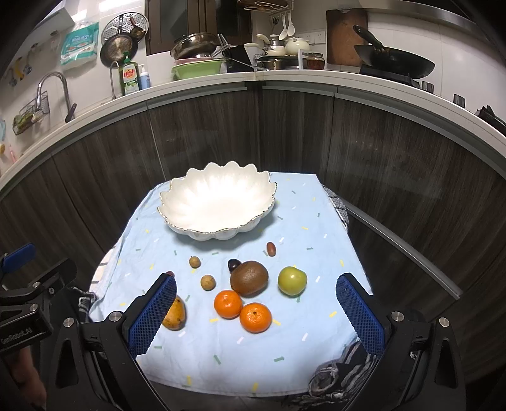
I'm trying to figure out if the empty white bowl or the kiwi is closer to the camera. Which? -> the kiwi
What's the minimum gripper opening that fits around the kiwi? -> 6.3 cm
Please estimate how far the empty white bowl at pixel (218, 202) lies from the kiwi at pixel (249, 278). -> 27.2 cm
From this vantage point, how far off is the cloth? -> 22.6 cm
